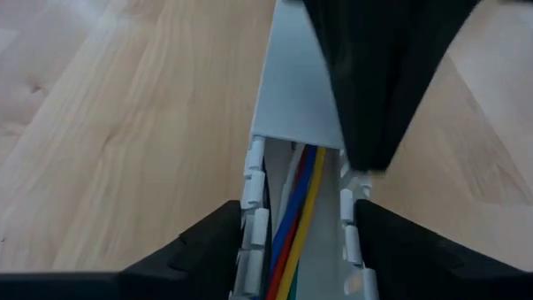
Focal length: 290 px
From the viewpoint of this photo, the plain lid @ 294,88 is 12.5 cm away.
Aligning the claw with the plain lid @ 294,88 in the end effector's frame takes 0.2 cm left and 4.3 cm up.
